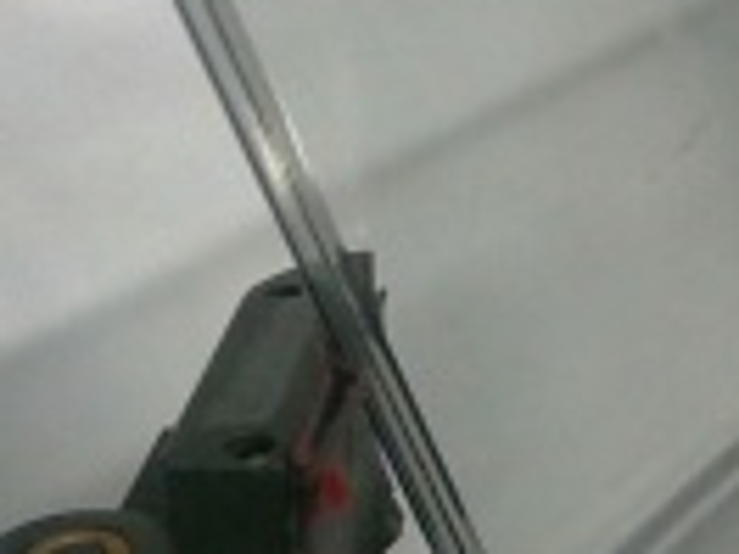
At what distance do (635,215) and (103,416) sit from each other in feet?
0.30

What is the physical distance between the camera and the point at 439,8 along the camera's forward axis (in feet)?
0.64

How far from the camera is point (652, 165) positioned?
197 mm

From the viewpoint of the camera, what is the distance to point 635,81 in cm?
20.4

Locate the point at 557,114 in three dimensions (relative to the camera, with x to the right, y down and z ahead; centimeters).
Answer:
(3.0, -2.6, 19.4)

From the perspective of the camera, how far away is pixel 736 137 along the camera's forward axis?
207 millimetres

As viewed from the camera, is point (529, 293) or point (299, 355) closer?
point (299, 355)

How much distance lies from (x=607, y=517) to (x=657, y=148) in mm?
67

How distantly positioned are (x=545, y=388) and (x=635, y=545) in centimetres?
2.5

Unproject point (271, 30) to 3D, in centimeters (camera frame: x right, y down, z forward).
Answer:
(-1.4, -3.6, 18.2)

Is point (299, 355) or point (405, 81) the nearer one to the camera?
point (299, 355)

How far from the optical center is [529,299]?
174 millimetres

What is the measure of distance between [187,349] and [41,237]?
2.2cm

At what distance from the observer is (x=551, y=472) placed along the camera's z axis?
162mm

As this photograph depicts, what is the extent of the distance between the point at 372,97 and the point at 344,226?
0.080 ft

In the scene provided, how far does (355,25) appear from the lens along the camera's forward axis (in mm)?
188

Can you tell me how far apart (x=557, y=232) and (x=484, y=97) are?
0.03m

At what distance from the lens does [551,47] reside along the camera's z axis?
0.20 metres

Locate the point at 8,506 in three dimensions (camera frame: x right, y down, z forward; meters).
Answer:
(-0.038, 0.025, 0.133)

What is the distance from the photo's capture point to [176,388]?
0.480ft
